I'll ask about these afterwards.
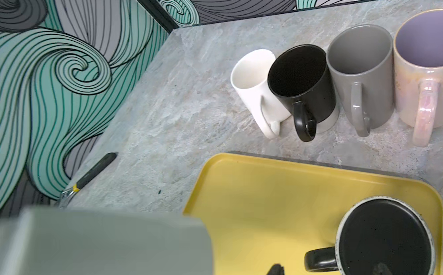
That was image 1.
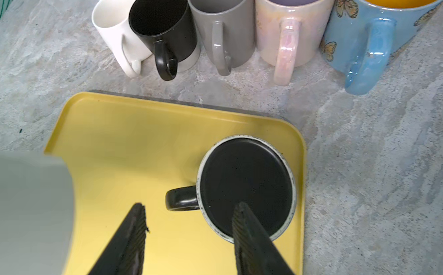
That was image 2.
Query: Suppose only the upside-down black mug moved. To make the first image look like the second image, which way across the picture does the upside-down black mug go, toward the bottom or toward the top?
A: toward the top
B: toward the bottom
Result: A
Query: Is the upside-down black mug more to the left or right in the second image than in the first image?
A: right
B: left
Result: B
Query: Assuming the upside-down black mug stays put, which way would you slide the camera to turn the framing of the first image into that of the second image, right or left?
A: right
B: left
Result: A
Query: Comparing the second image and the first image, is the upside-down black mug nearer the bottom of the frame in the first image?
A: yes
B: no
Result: A
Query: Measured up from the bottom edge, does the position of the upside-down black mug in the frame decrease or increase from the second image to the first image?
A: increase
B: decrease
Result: B
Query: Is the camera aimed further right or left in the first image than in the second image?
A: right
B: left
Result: B
